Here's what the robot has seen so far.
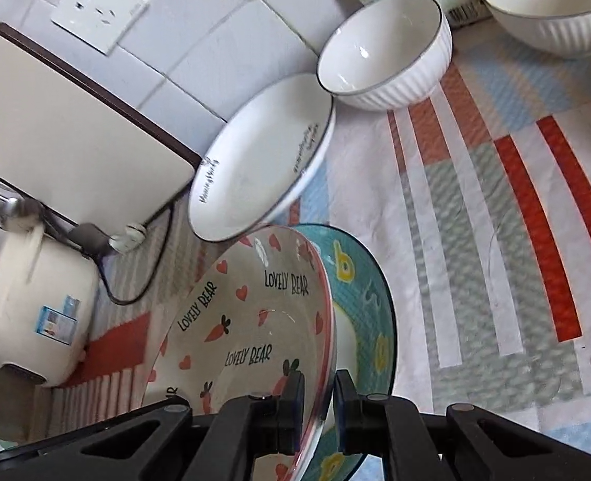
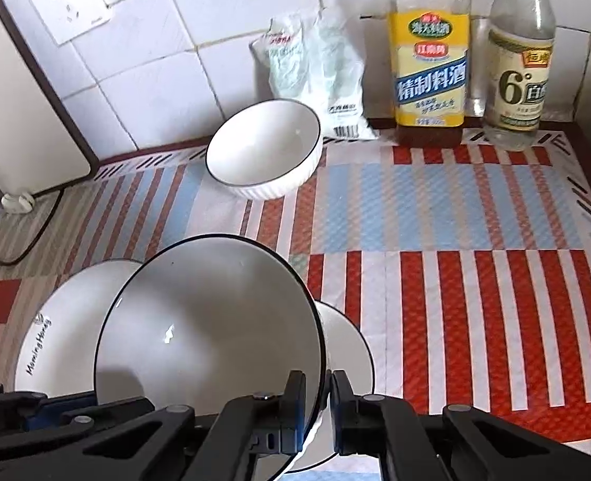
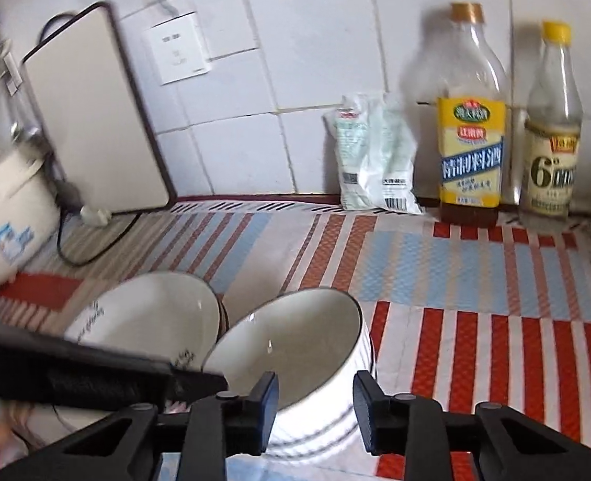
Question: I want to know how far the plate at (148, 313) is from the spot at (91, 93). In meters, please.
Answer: A string stretched from the plate at (148, 313) to the spot at (91, 93) would measure 0.390 meters.

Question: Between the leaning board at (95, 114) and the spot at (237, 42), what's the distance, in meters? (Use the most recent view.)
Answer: Straight-line distance, the leaning board at (95, 114) to the spot at (237, 42): 0.275 meters.

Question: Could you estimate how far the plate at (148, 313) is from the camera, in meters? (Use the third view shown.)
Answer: In camera coordinates, the plate at (148, 313) has a depth of 0.403 meters.

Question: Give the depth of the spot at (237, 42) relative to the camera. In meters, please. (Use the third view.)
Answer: The spot at (237, 42) sits 0.456 meters from the camera.

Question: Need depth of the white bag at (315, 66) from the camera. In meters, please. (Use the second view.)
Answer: Measured from the camera, the white bag at (315, 66) is 0.382 meters away.

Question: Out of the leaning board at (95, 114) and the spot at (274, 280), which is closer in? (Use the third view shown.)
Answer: Of the leaning board at (95, 114) and the spot at (274, 280), the one in front from the camera's view is the spot at (274, 280).

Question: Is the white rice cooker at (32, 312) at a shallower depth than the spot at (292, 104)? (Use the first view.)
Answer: no

